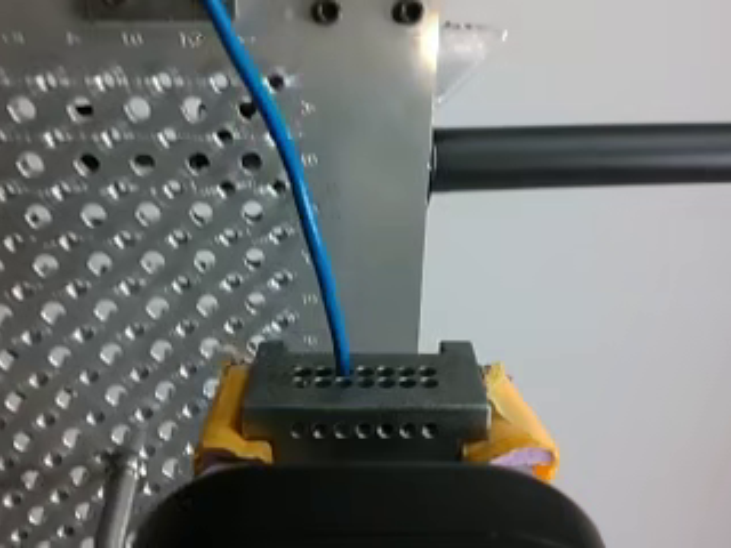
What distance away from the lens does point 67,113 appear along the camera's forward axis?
0.250 meters

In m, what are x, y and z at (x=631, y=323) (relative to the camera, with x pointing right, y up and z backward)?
(0.155, -0.029, -0.404)

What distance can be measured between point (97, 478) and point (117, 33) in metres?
0.190

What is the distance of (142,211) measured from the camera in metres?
0.267

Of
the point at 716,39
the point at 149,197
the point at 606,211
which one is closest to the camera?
the point at 149,197

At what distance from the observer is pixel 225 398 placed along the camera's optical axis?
122mm

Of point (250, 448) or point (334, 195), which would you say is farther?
point (334, 195)

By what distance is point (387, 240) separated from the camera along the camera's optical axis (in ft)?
0.950

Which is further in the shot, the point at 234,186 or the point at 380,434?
the point at 234,186

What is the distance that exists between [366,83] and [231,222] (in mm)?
76

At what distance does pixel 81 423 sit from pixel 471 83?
231 mm

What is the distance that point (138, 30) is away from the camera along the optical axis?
244 millimetres

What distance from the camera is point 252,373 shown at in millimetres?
122

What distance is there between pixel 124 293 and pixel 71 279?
2.0 cm

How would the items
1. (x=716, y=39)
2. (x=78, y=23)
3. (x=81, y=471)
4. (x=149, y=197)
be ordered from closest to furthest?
1. (x=78, y=23)
2. (x=149, y=197)
3. (x=81, y=471)
4. (x=716, y=39)

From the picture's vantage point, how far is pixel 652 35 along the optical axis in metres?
0.327

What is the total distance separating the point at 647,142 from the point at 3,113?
274 millimetres

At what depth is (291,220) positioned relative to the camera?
27.9 centimetres

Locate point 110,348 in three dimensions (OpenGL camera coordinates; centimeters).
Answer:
(-10.7, -3.1, -28.6)

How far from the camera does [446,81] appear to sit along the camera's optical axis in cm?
28.3

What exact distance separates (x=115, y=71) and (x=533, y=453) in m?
0.206

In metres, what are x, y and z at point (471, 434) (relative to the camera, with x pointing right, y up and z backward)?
(0.018, -0.027, -0.114)

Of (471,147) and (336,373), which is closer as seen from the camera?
(336,373)
